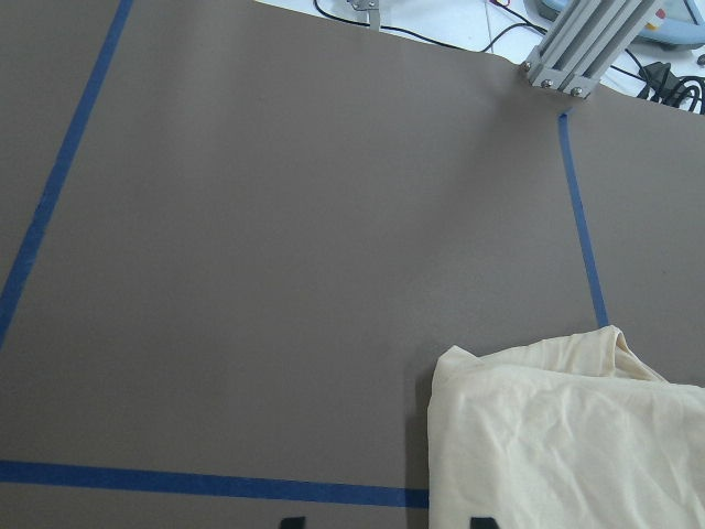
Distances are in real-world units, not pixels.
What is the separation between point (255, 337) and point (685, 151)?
0.472 meters

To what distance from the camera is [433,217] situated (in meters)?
0.394

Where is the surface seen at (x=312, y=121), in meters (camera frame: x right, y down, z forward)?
(-0.033, -0.116, 0.409)

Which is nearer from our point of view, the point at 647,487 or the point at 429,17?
the point at 647,487

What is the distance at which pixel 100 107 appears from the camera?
0.365 meters

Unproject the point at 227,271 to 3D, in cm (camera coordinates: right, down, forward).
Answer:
(-8.1, 0.3, 33.1)

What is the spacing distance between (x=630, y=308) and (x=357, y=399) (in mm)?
238

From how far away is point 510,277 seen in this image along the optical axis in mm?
387

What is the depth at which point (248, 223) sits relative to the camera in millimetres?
352

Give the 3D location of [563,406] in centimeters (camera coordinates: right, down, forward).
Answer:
(14.2, 9.3, 34.5)

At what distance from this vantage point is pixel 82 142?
34.8 centimetres

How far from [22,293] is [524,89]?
1.472ft

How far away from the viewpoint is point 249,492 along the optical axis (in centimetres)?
27.6

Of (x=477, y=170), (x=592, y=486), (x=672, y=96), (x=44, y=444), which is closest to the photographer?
(x=44, y=444)

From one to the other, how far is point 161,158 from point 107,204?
51 millimetres

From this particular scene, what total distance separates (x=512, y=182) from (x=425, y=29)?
344 millimetres

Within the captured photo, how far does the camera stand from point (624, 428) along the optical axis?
1.138 feet

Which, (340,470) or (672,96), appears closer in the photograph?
(340,470)

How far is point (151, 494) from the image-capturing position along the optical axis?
0.264 metres

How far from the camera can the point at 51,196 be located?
1.067ft

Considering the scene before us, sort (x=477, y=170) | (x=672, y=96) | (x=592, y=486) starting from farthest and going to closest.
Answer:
1. (x=672, y=96)
2. (x=477, y=170)
3. (x=592, y=486)

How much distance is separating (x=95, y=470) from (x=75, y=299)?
9.8 centimetres
